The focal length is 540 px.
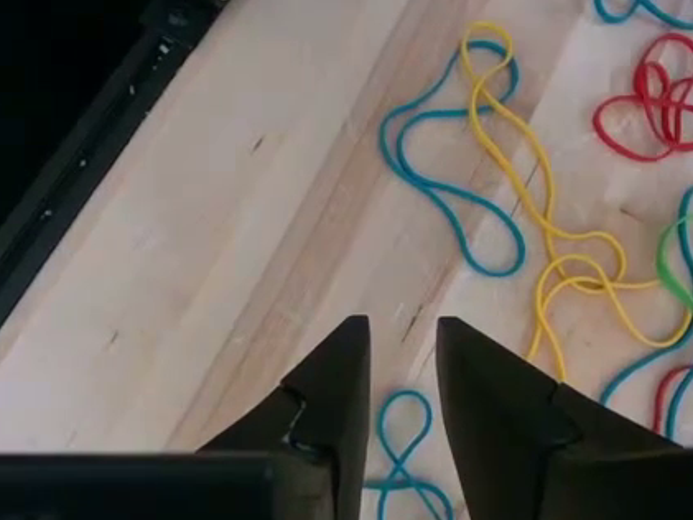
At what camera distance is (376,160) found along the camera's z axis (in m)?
0.226

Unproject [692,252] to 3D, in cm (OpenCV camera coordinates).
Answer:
(16.3, -0.3, 24.5)

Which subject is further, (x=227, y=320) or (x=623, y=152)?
(x=623, y=152)

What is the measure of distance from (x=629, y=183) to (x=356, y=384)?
0.726 ft

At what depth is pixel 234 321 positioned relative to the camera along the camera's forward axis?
0.208 meters

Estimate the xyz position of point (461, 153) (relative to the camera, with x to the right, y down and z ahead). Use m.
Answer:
(0.051, -0.047, 0.233)

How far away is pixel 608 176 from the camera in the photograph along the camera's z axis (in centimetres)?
24.4

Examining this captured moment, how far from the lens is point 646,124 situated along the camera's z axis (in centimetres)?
25.1

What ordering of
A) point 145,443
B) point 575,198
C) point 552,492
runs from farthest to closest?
point 575,198 > point 145,443 > point 552,492

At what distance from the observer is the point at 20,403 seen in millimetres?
192

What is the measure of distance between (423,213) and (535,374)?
5.98 inches

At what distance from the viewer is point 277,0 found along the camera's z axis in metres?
0.230

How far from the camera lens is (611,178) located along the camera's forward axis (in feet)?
0.801

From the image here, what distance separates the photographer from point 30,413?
0.192 m

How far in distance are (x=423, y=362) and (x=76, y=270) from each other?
13.8 cm

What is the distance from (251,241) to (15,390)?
0.098m

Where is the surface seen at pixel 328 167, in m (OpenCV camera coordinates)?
(-0.007, -0.039, 0.223)

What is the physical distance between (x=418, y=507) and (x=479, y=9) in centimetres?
21.9

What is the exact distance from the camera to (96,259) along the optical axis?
203 mm

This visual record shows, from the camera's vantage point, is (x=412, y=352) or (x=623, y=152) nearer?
(x=412, y=352)

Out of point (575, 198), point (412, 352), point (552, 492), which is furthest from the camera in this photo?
point (575, 198)

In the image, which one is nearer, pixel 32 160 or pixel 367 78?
pixel 32 160

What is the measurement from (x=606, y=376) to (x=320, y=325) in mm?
127
